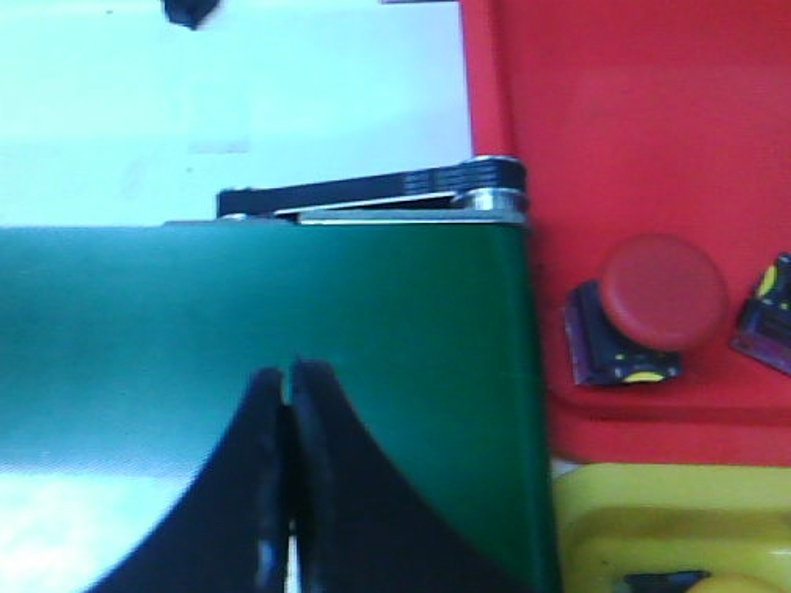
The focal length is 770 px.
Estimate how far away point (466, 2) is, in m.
0.34
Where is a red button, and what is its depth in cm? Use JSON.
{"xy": [663, 295], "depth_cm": 23.3}
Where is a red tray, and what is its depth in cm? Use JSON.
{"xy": [628, 5], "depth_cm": 35.8}
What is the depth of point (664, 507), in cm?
25.2
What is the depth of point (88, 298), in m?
0.26
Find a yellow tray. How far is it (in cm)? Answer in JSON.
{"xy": [628, 516], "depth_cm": 26.0}
